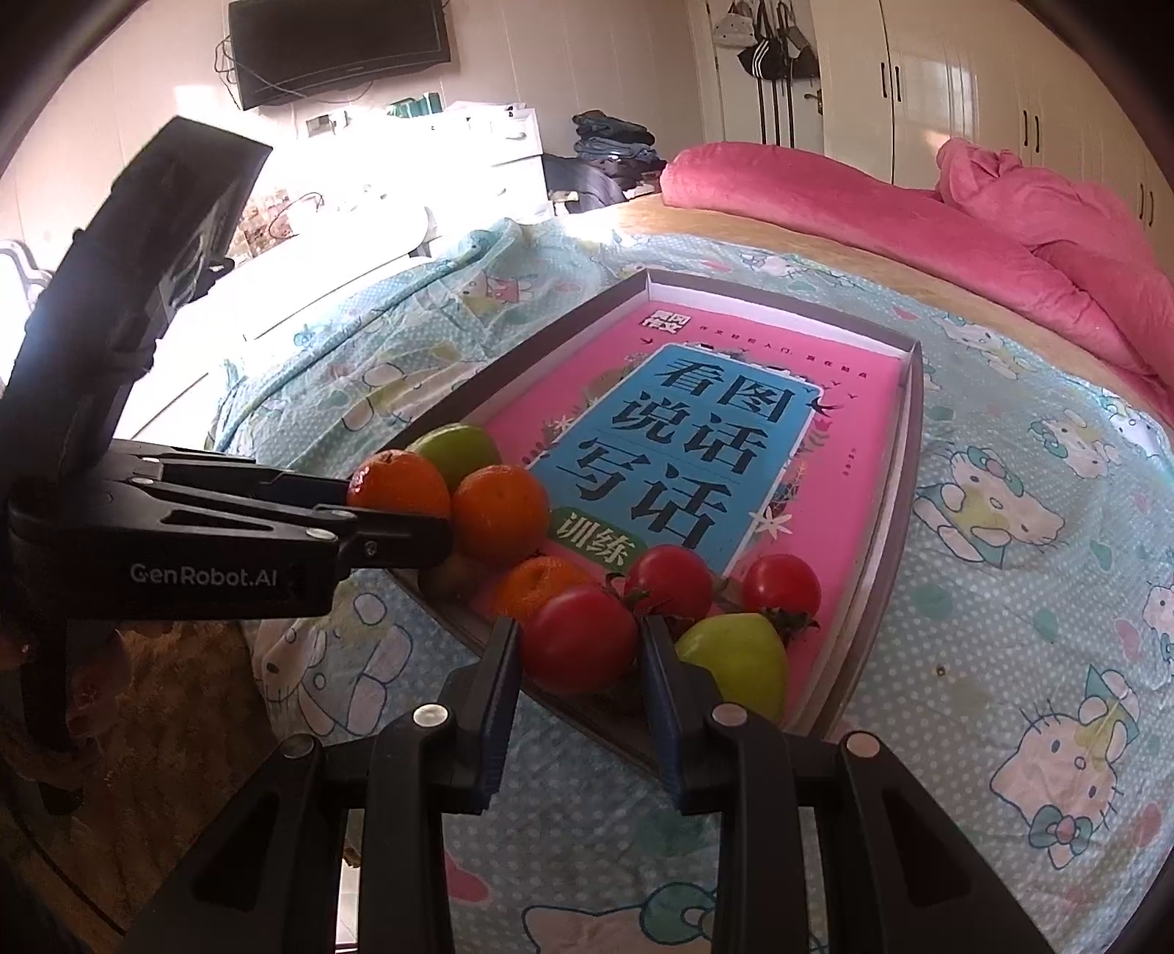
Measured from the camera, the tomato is 4 inches away.
